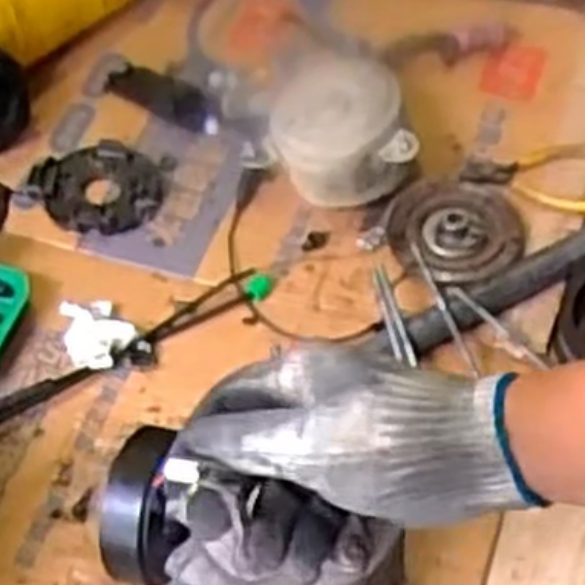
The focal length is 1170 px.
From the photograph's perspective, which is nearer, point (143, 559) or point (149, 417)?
point (143, 559)

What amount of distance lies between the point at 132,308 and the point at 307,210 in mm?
158

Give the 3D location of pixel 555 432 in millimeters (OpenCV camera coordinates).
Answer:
(99, 52, 434)

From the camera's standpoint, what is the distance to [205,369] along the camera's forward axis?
83.1cm

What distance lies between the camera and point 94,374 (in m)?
0.821

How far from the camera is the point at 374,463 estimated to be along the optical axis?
0.451 meters

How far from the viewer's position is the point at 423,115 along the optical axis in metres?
0.983

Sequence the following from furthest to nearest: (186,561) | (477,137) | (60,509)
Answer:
(477,137), (60,509), (186,561)

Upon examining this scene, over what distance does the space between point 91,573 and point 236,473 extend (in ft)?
0.970

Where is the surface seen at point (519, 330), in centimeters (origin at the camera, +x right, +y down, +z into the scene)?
(16.1, 2.7, 82.9)

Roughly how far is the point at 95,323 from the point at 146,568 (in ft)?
0.726

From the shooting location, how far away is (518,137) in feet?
3.150

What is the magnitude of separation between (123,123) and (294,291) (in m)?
0.220

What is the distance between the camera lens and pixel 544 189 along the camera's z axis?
36.37 inches

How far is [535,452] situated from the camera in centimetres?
44.3

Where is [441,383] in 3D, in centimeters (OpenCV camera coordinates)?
(6.0, 3.6, 46.8)

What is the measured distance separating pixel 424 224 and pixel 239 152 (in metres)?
0.175

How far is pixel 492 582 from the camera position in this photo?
28.49 inches

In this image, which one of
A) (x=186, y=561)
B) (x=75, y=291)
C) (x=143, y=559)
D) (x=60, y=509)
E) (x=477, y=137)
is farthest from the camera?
(x=477, y=137)

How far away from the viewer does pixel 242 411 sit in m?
0.486

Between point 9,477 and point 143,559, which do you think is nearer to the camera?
point 143,559

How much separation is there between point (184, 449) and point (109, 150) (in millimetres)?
515
